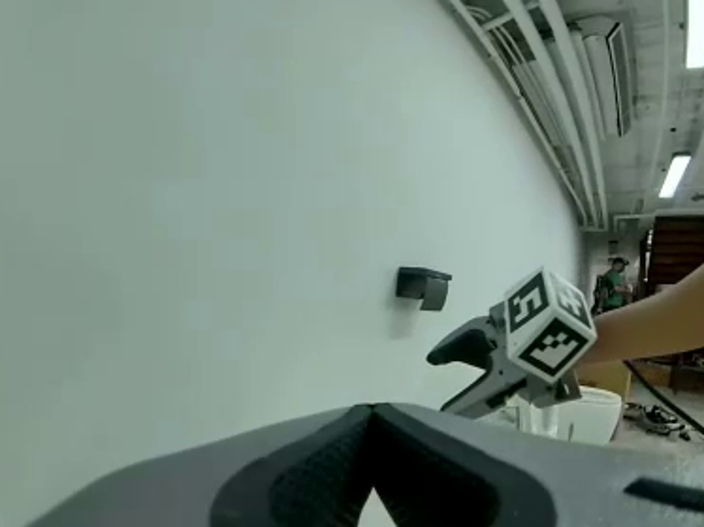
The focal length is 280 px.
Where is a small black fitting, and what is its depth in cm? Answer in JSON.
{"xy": [420, 287], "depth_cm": 88.6}
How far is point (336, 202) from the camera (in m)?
0.75
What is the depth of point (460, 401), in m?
0.30
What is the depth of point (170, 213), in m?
0.48
